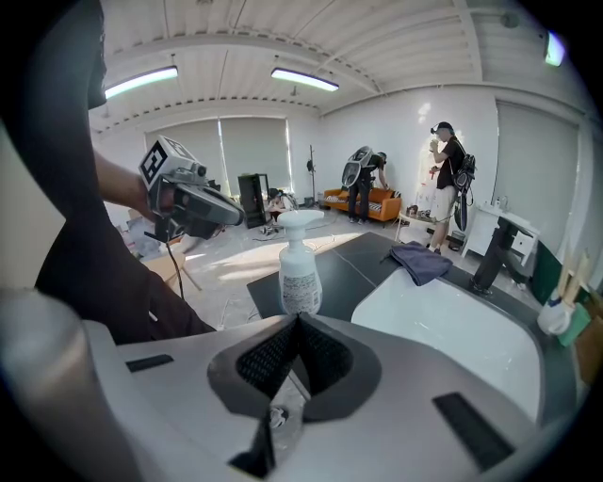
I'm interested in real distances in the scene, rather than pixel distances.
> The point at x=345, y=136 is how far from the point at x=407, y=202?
approx. 2.22 m
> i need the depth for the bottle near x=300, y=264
approx. 0.17 m
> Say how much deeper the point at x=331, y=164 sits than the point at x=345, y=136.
approx. 0.64 m
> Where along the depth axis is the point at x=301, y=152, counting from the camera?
approx. 3.47 m
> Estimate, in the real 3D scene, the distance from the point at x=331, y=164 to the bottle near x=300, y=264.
approx. 4.19 m
